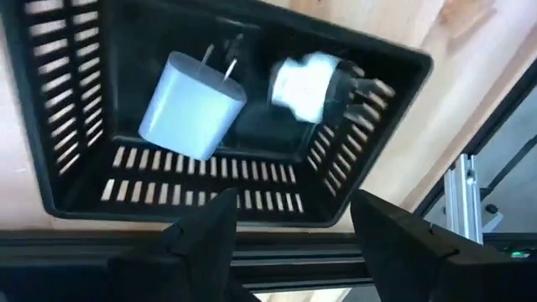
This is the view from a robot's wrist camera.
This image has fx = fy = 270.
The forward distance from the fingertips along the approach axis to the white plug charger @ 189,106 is 4 cm.
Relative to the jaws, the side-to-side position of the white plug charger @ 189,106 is 5 cm to the left.
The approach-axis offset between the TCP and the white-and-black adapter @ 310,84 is 4 cm.
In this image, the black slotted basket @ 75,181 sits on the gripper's left.
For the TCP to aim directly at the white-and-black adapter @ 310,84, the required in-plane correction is 1 cm to the right and 4 cm up.
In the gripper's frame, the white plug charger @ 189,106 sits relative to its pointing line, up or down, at 3 cm up.
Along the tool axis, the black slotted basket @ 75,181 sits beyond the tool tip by 2 cm.
